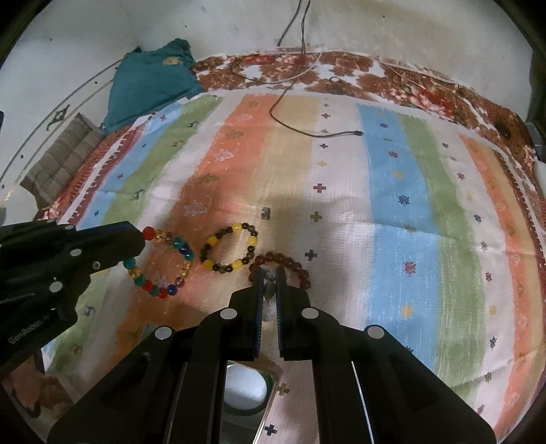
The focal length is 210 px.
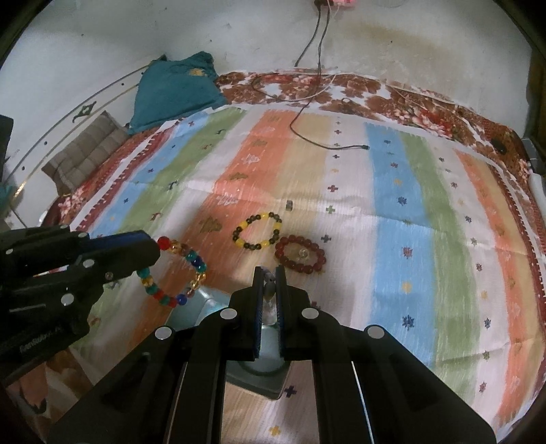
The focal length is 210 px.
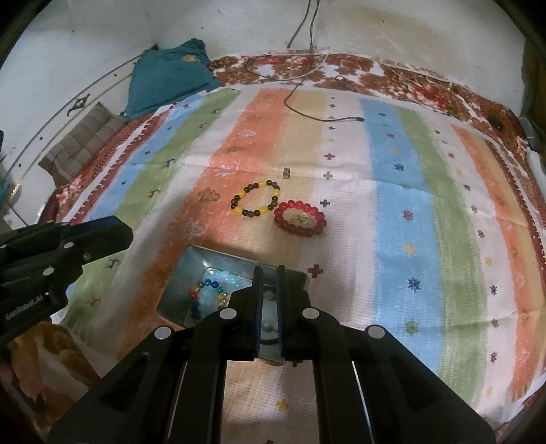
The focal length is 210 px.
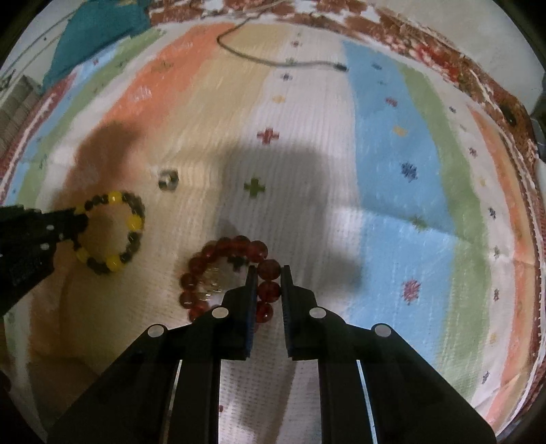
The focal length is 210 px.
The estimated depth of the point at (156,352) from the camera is 5 cm.
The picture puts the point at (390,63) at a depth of 27 cm.
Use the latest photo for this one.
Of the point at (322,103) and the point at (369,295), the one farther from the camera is the point at (322,103).
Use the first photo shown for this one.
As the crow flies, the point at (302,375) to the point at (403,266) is 19 cm.
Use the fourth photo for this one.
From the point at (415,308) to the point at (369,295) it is 5 cm.
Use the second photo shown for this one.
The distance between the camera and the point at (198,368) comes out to 5 cm.
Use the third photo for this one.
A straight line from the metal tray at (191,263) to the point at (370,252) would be 23 cm long.
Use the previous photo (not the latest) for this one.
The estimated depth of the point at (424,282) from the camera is 23 cm.
